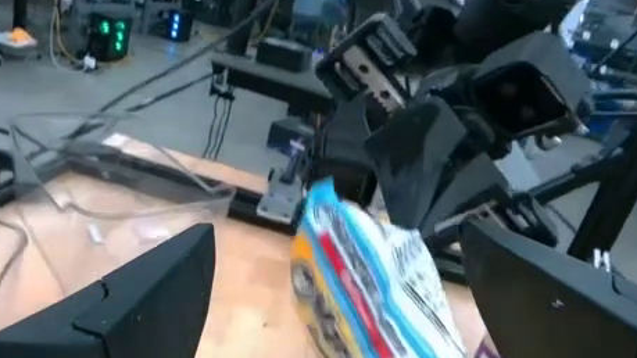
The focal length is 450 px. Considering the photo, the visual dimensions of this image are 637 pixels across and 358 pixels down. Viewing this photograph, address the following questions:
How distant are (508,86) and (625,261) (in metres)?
3.442

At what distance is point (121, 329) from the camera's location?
0.204ft

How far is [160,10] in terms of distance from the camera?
5301 mm

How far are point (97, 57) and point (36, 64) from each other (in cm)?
65.7

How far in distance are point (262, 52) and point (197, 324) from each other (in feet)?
3.269

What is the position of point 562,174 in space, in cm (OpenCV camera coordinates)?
(31.6, -0.7, 59.9)

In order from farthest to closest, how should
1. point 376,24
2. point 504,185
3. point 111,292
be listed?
point 504,185
point 376,24
point 111,292

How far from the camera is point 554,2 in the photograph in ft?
0.935

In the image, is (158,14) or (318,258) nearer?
(318,258)

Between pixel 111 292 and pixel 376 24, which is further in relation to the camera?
pixel 376 24

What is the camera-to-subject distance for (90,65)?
3980 mm

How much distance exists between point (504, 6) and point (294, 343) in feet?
1.135

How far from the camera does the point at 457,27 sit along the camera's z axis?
329 mm

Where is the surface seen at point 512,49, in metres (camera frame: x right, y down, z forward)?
(0.114, -0.077, 0.267)

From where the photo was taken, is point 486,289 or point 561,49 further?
point 561,49

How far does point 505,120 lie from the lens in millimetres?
275

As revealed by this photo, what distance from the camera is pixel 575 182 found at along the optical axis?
0.583 m

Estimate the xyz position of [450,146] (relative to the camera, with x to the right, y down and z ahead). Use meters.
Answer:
(0.074, -0.019, 0.259)

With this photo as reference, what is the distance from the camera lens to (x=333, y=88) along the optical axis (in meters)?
0.294

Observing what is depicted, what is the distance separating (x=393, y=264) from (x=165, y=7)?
5.845 metres

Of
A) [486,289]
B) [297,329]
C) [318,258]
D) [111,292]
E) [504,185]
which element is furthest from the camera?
[297,329]

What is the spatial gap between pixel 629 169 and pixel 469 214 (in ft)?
1.314

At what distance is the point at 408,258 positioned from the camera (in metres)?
0.214
